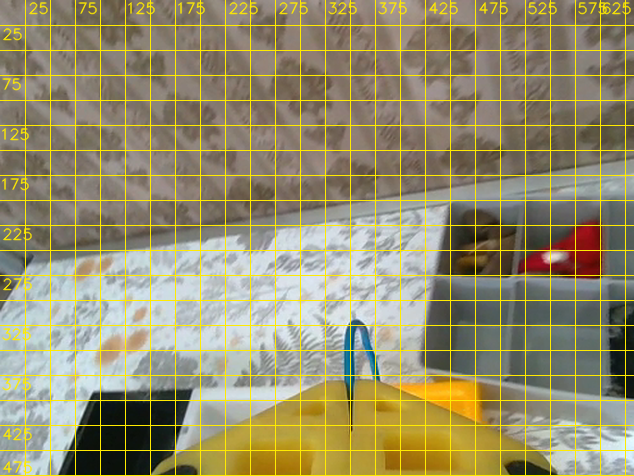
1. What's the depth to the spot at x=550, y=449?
Approximately 36.2 centimeters.
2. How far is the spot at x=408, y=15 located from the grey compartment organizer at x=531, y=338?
Approximately 29.0 centimeters.
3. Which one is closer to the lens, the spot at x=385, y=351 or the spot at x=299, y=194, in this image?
The spot at x=385, y=351.
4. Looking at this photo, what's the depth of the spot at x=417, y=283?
Approximately 49.2 centimeters.
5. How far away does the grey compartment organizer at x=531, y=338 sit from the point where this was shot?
Approximately 40.9 centimeters.
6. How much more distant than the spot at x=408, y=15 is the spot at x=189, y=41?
Approximately 6.3 centimeters.
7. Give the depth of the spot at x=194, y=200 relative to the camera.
Approximately 68.5 centimeters.
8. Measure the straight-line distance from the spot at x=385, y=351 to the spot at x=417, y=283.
Approximately 7.4 centimeters.
